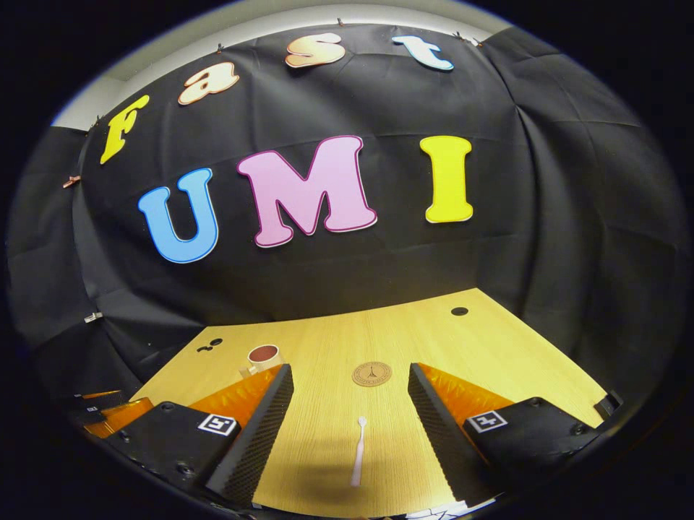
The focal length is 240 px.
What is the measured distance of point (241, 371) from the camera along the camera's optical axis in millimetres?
388

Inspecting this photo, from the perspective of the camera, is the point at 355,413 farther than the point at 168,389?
No

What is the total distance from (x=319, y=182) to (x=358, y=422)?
0.654 metres

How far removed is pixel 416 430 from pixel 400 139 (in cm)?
79.0

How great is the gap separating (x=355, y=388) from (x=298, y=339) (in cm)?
30.6

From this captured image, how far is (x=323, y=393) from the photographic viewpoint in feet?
1.392

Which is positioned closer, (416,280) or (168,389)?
(168,389)

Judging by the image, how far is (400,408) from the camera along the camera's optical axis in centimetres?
34.4

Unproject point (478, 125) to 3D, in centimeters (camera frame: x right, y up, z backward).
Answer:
(44.5, 51.8, -56.3)

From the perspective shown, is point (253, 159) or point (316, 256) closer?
point (253, 159)

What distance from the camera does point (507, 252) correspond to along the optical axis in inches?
28.14

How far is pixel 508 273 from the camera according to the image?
0.731 metres

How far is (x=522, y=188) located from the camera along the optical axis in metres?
0.637

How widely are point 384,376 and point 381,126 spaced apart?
2.443 feet

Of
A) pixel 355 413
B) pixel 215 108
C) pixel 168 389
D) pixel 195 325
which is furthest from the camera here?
pixel 195 325

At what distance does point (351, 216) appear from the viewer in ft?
2.148

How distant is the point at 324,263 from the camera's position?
0.706 meters

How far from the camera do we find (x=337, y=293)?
0.756 meters

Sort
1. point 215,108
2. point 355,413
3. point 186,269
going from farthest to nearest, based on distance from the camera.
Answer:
point 186,269 > point 215,108 > point 355,413

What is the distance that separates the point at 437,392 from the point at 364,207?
1.986ft

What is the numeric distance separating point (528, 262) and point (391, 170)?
0.644m

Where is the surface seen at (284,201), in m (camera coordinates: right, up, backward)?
(-0.174, 0.186, -0.616)

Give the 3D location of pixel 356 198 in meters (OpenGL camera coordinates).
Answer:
(0.026, 0.198, -0.637)
